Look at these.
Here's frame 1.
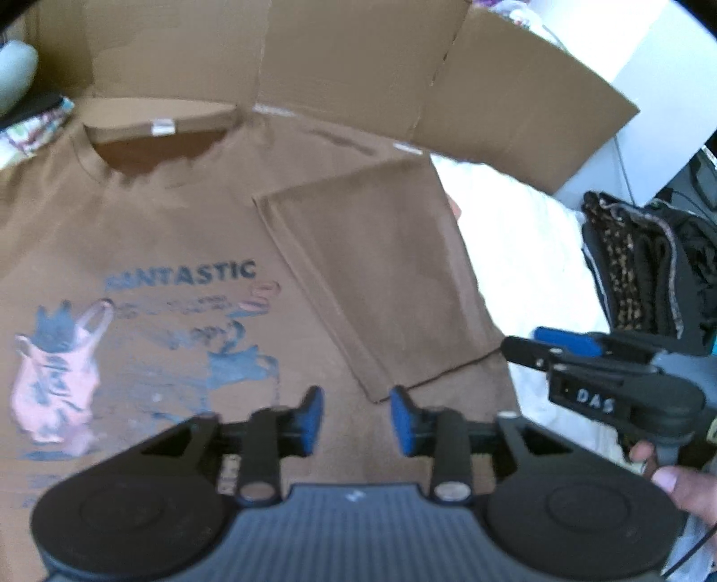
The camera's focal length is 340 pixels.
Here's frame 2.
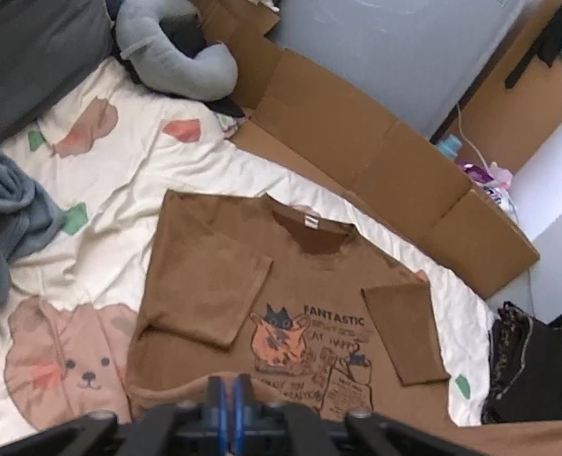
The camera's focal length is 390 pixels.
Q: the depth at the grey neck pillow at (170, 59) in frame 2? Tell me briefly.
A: Its depth is about 634 millimeters.
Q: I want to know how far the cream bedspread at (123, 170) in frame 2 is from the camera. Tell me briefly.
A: The depth is 575 millimeters.
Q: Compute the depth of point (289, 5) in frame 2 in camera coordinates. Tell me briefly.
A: Approximately 776 millimeters.
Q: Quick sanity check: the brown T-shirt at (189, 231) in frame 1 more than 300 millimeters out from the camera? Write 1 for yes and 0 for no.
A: 0
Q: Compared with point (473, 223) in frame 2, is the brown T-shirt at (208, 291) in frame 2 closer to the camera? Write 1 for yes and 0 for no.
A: 1
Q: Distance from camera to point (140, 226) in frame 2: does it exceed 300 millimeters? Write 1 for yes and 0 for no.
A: 1
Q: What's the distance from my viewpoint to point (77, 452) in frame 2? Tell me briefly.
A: Approximately 66 millimeters.
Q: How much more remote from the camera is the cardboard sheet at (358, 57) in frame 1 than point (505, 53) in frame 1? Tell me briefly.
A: It's 57 millimeters deeper.
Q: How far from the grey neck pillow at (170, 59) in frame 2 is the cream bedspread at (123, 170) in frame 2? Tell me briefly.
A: Close to 227 millimeters.
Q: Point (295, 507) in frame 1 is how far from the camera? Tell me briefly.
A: About 56 millimeters.
